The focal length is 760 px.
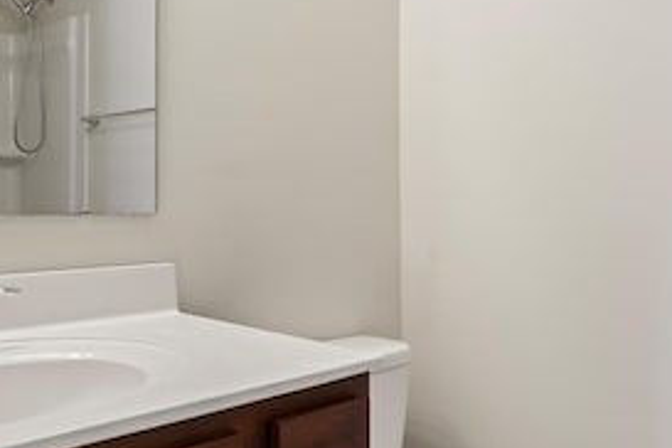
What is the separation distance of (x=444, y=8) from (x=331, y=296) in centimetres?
78

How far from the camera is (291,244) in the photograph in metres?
1.74

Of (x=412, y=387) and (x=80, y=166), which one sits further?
(x=412, y=387)

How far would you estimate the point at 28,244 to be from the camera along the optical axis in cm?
131

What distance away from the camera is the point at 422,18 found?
78.3 inches

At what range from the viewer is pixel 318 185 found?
5.91 ft

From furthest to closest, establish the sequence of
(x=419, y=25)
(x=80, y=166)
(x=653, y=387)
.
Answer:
(x=419, y=25)
(x=653, y=387)
(x=80, y=166)

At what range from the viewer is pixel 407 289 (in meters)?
2.04

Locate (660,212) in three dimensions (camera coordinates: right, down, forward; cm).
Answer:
(66, -2, 161)

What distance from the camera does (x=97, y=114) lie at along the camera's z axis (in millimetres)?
1399

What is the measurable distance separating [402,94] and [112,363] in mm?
1189

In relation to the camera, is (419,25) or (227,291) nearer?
(227,291)

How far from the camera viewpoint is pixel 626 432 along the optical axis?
5.51 feet

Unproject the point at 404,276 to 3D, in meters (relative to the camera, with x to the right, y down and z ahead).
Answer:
(0.18, 0.14, 2.04)

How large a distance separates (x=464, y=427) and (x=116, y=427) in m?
1.32

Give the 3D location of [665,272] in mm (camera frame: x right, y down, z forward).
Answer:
(668, 97, 1610)

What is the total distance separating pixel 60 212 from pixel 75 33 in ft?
1.10

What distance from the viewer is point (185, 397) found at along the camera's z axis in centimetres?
86

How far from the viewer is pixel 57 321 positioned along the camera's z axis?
4.21 ft

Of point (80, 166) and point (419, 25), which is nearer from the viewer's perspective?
point (80, 166)

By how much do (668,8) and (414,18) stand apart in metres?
0.63

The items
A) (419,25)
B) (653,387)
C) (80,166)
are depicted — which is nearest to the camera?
(80,166)

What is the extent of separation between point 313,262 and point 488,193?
0.46m
